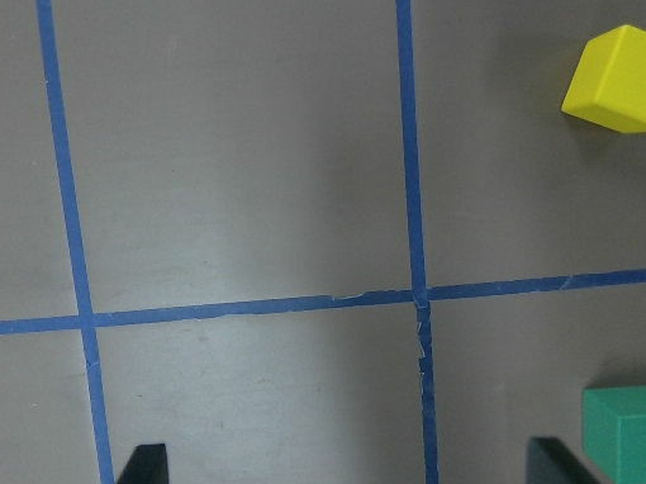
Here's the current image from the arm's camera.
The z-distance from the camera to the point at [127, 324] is 40.8 cm.
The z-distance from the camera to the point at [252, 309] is 41.1 cm.
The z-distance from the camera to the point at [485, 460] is 43.2 cm.
